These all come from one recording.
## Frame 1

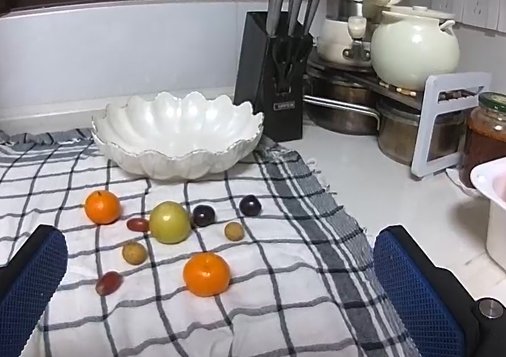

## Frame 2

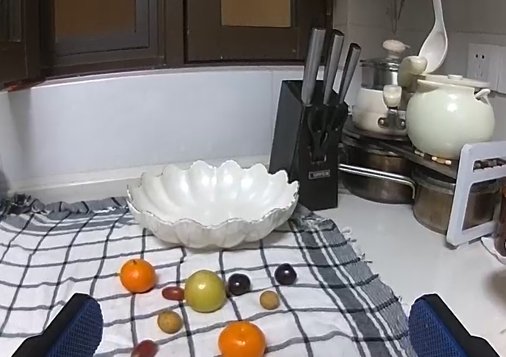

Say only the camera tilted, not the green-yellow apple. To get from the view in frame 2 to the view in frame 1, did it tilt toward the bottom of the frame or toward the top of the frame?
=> toward the bottom of the frame
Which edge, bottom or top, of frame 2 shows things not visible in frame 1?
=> top
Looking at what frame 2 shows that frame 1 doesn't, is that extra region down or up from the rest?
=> up
